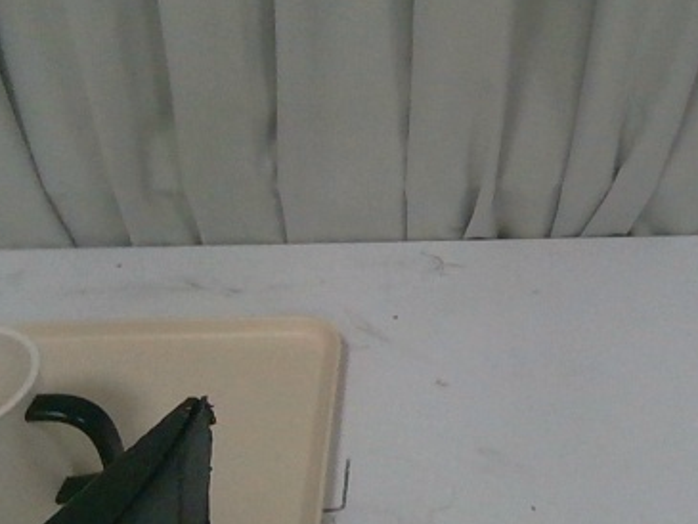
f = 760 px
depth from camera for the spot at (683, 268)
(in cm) 60.0
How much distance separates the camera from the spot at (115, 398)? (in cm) 51.4
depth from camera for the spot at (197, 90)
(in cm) 56.3
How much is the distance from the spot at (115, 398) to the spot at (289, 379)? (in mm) 112
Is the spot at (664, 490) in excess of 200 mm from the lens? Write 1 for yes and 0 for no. 1
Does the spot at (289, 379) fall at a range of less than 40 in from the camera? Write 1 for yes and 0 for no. 1
